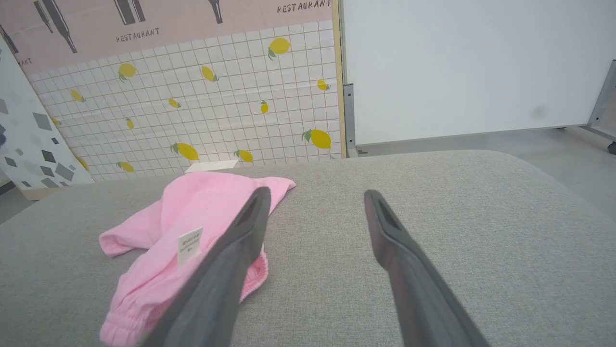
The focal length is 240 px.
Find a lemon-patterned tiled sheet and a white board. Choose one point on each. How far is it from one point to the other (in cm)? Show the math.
Lemon-patterned tiled sheet: pixel (223, 98), depth ≈ 91.1 cm
White board: pixel (469, 66), depth ≈ 96.8 cm
Gap across the image ≈ 101.0 cm
Depth gap = 96.8 - 91.1 = 5.7 cm
Total distance = √(gap across the image² + depth gap²) = √(101.0² + 5.7²) = 101.2 cm
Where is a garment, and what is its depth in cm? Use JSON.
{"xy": [202, 201], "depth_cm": 31.7}
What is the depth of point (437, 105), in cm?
105.7
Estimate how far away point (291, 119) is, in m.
0.941
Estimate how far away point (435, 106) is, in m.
1.060
